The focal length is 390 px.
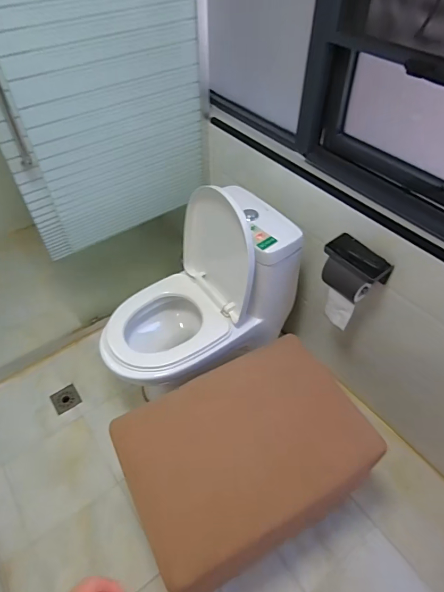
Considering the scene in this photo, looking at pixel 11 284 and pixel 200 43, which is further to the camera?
pixel 11 284

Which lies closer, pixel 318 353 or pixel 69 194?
pixel 69 194

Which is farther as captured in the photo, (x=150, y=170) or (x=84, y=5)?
(x=150, y=170)

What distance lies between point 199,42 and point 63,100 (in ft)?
1.543

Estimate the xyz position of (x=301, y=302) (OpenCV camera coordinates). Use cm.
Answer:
(29.9, 2.4, 146.3)

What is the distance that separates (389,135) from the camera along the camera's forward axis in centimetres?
111.5

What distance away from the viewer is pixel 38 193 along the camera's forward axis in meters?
1.221

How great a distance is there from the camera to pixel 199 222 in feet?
4.279

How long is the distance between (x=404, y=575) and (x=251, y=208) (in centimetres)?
124.9

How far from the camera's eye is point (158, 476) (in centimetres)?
91.0

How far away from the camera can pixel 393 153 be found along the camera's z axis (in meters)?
1.126

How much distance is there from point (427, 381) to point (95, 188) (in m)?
1.269

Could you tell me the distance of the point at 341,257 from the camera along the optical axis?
3.565 feet

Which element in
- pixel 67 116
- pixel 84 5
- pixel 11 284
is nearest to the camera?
pixel 84 5

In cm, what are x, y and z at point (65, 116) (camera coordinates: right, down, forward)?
(-47.5, -54.2, 115.6)

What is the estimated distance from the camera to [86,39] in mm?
1081

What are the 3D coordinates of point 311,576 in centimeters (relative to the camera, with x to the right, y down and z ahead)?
(26.7, 84.1, 116.1)

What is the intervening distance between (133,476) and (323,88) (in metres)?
1.118

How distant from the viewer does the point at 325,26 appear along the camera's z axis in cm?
95.1

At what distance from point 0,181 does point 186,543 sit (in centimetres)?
214.2

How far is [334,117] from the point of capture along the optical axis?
110.3 centimetres

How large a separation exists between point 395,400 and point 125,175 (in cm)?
124.0

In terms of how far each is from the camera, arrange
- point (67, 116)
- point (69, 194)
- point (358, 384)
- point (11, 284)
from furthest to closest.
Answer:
point (11, 284), point (358, 384), point (69, 194), point (67, 116)
